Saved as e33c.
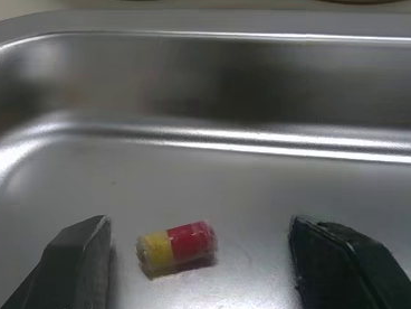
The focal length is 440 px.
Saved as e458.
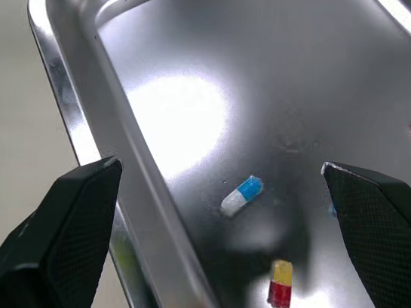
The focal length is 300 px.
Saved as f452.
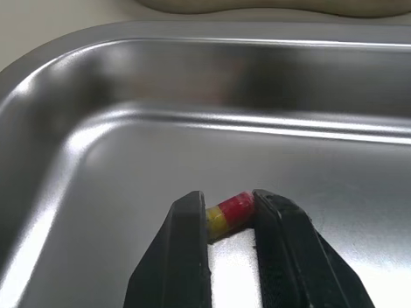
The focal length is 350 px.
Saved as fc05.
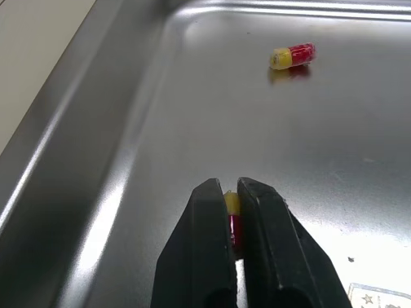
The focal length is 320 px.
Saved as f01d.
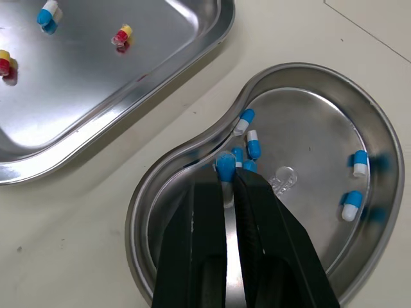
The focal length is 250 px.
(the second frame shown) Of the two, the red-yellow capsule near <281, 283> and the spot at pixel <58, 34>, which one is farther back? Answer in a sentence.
As for the red-yellow capsule near <281, 283> and the spot at pixel <58, 34>, the farther away is the spot at pixel <58, 34>.

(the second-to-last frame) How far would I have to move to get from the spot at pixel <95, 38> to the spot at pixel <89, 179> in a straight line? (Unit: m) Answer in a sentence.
The distance of the spot at pixel <95, 38> from the spot at pixel <89, 179> is about 0.056 metres.

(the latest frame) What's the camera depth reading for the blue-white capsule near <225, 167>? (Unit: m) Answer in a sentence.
The estimated depth of the blue-white capsule near <225, 167> from the camera is 0.101 metres.

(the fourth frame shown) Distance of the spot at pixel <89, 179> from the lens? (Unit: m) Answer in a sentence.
The distance from the camera to the spot at pixel <89, 179> is 0.110 metres.

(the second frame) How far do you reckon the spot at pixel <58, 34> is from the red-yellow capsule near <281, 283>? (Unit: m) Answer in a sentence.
The distance of the spot at pixel <58, 34> from the red-yellow capsule near <281, 283> is about 0.171 metres.

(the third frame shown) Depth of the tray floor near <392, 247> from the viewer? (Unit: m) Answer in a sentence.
Along the camera's viewing axis, the tray floor near <392, 247> is 0.096 metres out.

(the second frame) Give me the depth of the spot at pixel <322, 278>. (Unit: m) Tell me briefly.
The depth of the spot at pixel <322, 278> is 0.134 metres.

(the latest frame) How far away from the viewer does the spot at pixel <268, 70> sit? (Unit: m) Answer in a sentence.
The z-distance from the camera to the spot at pixel <268, 70> is 0.163 metres.

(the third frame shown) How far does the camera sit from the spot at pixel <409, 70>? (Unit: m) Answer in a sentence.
The spot at pixel <409, 70> lies at roughly 0.112 metres from the camera.

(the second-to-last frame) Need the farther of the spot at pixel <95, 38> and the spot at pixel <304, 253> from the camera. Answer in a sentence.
Between the spot at pixel <95, 38> and the spot at pixel <304, 253>, the one lying at greater depth is the spot at pixel <95, 38>.

